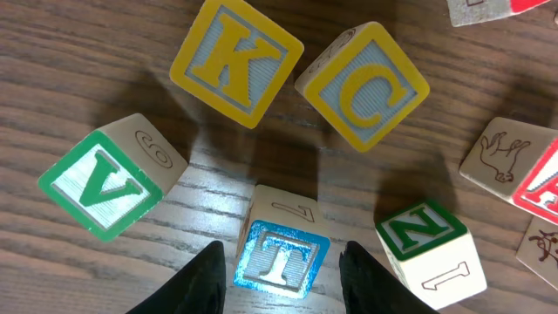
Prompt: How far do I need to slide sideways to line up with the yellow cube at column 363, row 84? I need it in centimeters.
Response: Probably 2.6 centimeters to the right.

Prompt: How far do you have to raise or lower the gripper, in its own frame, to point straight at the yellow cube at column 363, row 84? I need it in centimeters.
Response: Go 5.4 centimeters up.

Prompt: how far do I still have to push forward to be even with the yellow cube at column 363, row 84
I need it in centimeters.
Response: 1.6 centimeters or so.

